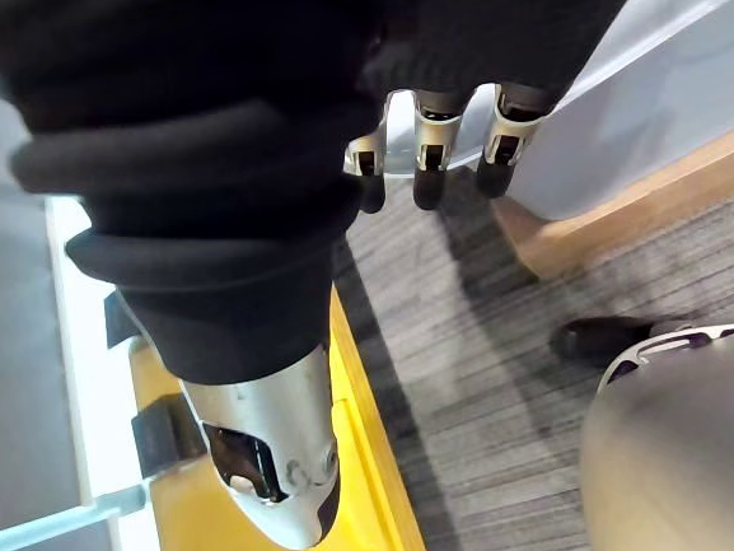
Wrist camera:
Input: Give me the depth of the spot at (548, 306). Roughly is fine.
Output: Roughly 22 in.
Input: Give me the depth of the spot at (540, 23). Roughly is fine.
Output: Roughly 3 in.
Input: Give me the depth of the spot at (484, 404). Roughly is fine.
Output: Roughly 24 in.
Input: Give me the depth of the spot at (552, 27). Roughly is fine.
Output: Roughly 3 in.
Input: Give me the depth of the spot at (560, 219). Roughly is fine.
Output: Roughly 17 in.
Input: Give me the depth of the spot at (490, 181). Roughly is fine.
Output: Roughly 7 in.
